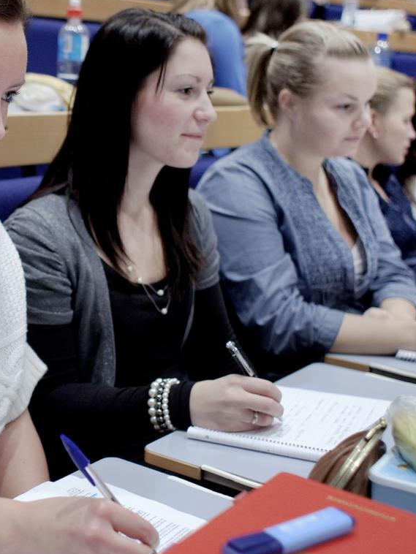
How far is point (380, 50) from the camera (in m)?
4.156
